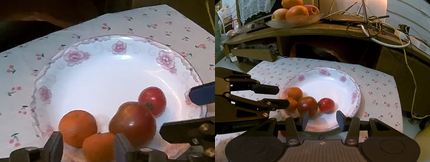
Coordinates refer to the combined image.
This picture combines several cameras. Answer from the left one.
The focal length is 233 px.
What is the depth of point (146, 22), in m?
0.365
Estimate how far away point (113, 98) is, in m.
0.258
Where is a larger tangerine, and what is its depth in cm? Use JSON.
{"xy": [77, 128], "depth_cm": 20.2}
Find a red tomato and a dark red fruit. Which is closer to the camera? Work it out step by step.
Red tomato: at (152, 100), depth ≈ 22.0 cm
Dark red fruit: at (132, 128), depth ≈ 19.2 cm
Comparison: 19.2 < 22.0
Closer to the camera: dark red fruit
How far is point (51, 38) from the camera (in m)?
0.351
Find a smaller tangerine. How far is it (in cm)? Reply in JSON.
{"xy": [99, 147], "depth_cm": 18.1}
